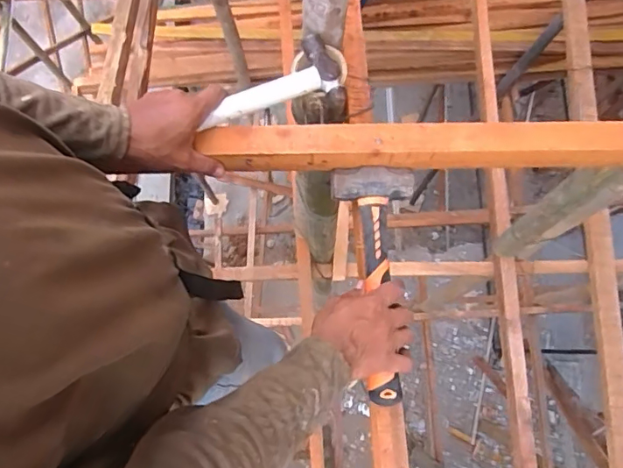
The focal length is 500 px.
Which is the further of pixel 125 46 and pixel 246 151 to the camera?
pixel 125 46

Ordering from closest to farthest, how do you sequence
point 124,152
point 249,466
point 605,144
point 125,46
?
point 249,466
point 124,152
point 605,144
point 125,46

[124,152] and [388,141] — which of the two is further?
[388,141]

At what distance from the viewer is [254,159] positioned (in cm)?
61.7

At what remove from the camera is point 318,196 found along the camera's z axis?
1.028m

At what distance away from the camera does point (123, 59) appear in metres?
1.659

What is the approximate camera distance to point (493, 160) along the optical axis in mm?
633

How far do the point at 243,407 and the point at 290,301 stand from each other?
44.88 inches

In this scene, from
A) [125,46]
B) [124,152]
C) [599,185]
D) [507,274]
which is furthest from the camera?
[125,46]

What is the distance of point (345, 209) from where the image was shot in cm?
144.9

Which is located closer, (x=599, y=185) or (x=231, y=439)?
(x=231, y=439)

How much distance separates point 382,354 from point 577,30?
171.9 centimetres

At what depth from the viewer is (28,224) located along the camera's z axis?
9.75 inches

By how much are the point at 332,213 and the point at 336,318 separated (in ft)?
1.722

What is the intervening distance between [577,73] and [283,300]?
1236 millimetres

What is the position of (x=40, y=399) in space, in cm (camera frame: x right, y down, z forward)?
(-11.7, 7.1, 21.7)

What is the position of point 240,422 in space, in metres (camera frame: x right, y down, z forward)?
(-0.059, 0.157, 0.419)

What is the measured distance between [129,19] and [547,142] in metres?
1.538

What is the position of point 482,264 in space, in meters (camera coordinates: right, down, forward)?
(0.524, 0.092, 1.542)

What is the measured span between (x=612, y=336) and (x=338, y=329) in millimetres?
1246

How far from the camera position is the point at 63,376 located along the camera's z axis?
0.238 m

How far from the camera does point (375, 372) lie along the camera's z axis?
578 millimetres

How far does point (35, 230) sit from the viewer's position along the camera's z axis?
249 millimetres
